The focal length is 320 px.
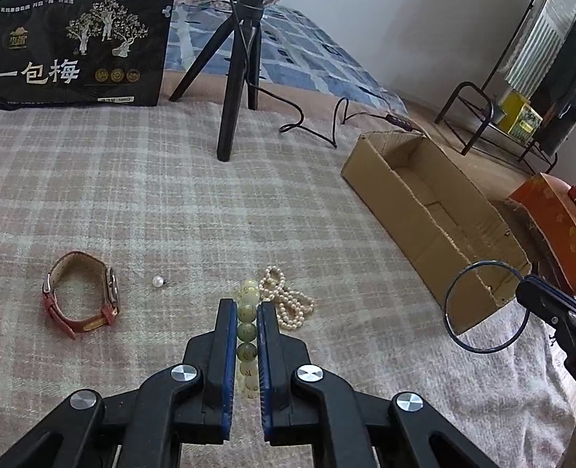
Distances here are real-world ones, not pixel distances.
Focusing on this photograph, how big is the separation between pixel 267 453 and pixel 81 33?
0.441 metres

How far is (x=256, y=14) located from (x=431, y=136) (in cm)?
163.8

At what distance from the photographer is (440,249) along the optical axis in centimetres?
30.9

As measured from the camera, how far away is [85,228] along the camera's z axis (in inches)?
8.90

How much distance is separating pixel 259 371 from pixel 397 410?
40 millimetres

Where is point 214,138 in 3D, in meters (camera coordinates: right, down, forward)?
(-0.085, -0.113, 0.364)

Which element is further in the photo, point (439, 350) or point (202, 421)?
point (439, 350)

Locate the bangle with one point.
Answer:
(446, 306)

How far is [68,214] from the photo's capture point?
22.7cm

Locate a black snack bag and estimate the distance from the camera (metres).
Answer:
(80, 49), 0.270 metres

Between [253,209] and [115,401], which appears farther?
[253,209]

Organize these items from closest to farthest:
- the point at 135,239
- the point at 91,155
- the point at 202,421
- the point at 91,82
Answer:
the point at 202,421 < the point at 135,239 < the point at 91,155 < the point at 91,82

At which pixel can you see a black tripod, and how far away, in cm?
[237,70], 31.4 cm

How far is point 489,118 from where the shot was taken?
4.999 feet

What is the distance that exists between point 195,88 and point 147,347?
37.5 centimetres

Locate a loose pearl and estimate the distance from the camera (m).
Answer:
[158, 281], 0.225 m

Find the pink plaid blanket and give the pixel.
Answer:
[32,190]

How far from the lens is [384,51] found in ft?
5.312

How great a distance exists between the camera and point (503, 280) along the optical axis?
0.392 meters

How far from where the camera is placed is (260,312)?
113mm

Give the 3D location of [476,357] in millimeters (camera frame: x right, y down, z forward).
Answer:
(216, 136, 300)

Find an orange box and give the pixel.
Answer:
(569,221)

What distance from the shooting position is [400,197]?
1.102 ft
